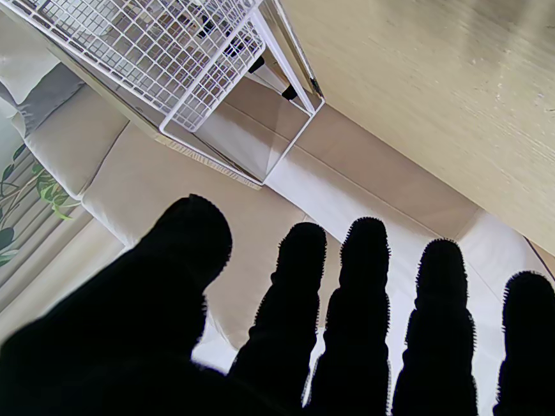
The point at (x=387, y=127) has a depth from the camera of 38.2 centimetres.
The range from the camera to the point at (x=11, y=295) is 63.6 centimetres.
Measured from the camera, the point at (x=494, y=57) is 18.1 centimetres away.
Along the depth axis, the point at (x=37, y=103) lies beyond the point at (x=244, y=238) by 15.8 centimetres.
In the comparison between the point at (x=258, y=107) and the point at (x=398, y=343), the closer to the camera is the point at (x=398, y=343).
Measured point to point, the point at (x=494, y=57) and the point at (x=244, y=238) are 43.6 centimetres apart.
